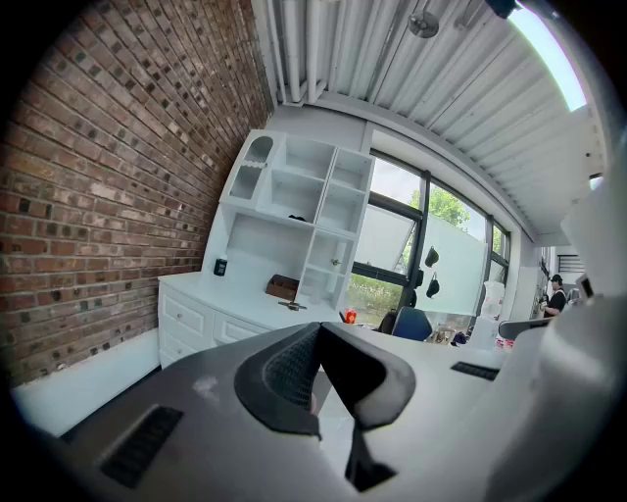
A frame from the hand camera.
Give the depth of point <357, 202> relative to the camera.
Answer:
That's 1.092 metres.
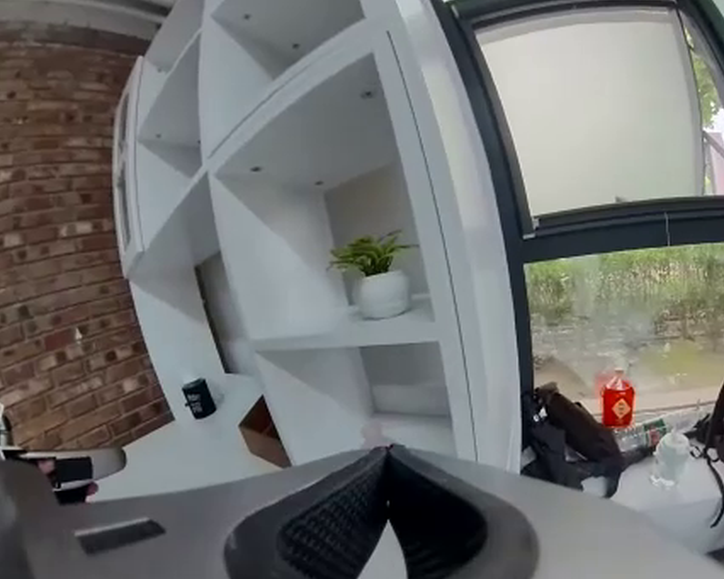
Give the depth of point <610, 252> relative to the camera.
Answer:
That's 0.494 metres.
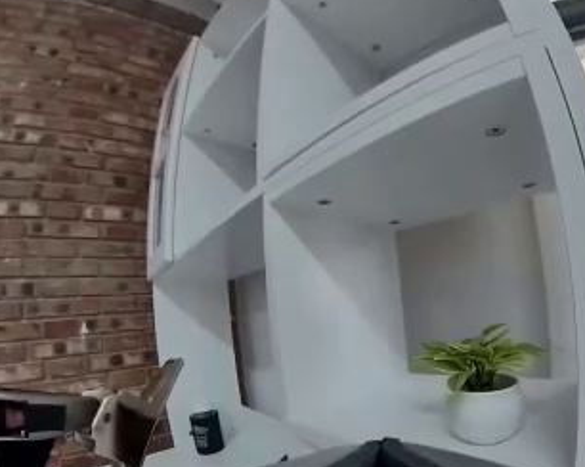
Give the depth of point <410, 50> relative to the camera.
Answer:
That's 0.465 metres.
